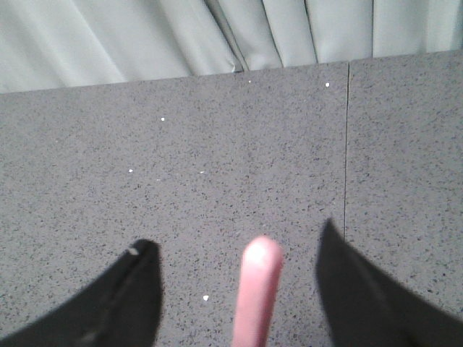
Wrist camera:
What's the sideways correction so the jaws line up with the chopstick near 258,290?
From here, 0.4 centimeters to the right.
At what distance from the camera does the chopstick near 258,290 appear?
7.9 centimeters or so.
